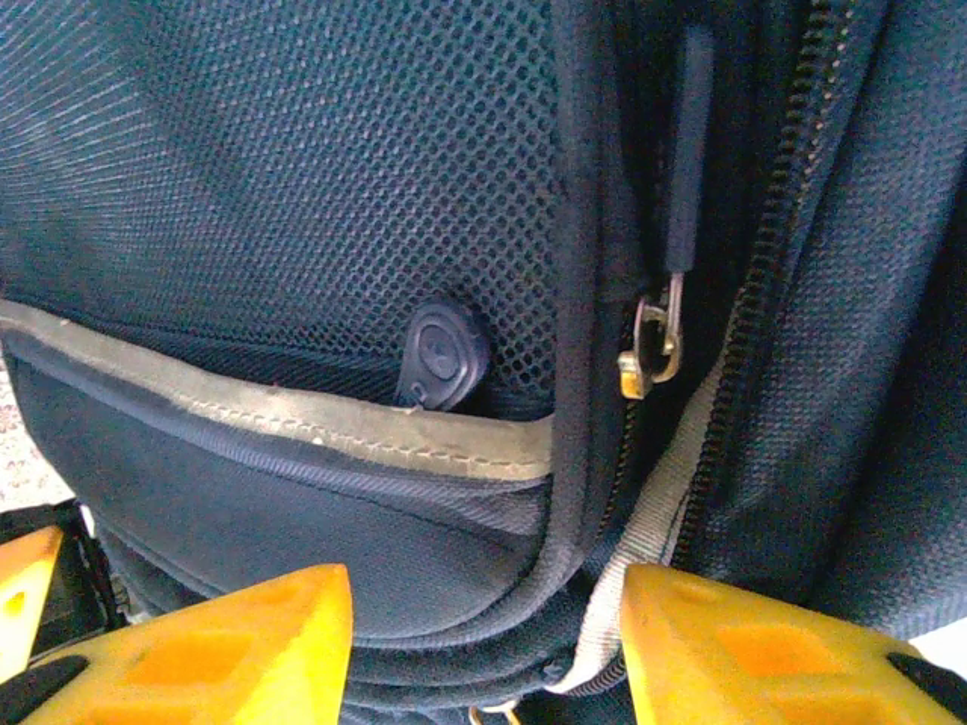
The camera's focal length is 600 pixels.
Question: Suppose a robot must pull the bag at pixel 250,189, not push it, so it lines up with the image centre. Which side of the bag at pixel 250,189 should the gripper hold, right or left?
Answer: right

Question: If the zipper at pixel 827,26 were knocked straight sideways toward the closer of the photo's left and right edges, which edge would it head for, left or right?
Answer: right

